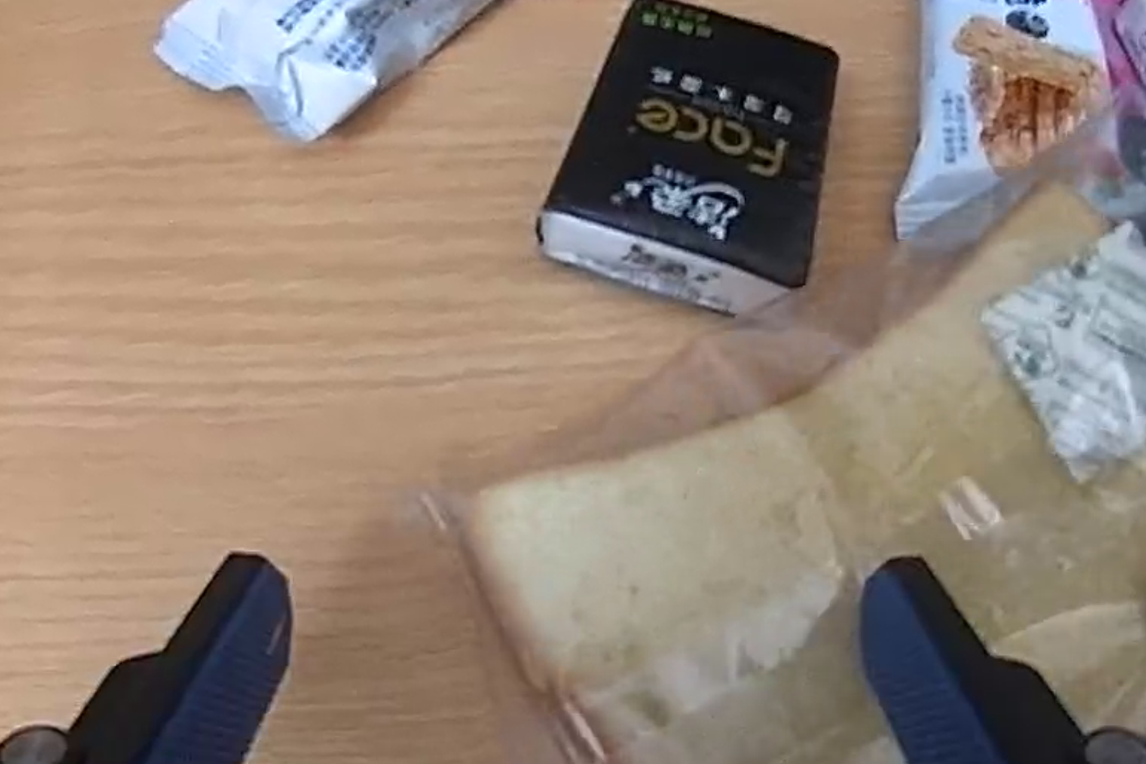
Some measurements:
**Looking at the black tissue pack at column 693, row 159, how wide is it, in centimeters? Leave out the unit.**
4.6

**Find the distance between the wooden desk at column 61, row 323 and the camera. (Unit: centimeters) Leave out the unit.**
15.5

**Say which is more distant from the camera: the bagged sliced bread at column 730, row 620 or the black tissue pack at column 693, row 159.**
black tissue pack

